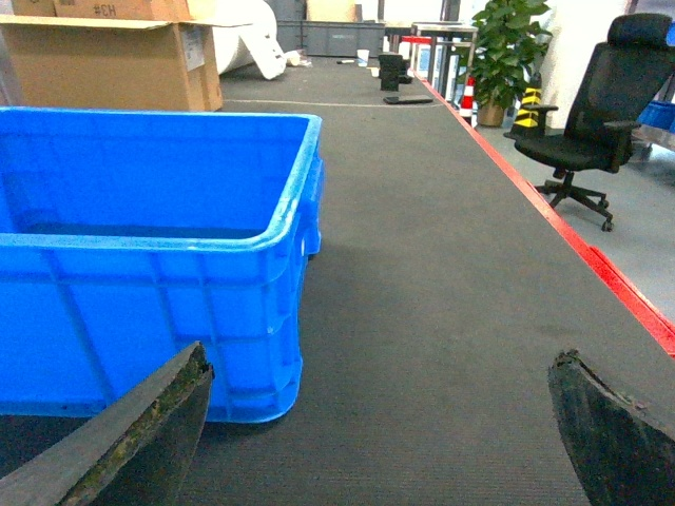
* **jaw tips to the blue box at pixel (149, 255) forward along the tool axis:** 13.9 centimetres
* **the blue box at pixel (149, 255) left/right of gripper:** Left
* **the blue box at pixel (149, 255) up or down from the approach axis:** Down
